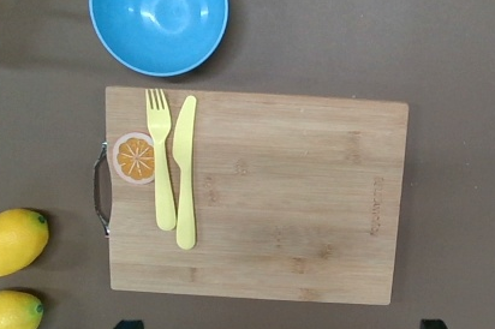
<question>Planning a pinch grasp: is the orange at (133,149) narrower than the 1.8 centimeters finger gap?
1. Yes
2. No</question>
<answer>2</answer>
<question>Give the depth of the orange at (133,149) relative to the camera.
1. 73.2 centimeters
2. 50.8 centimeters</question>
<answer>2</answer>
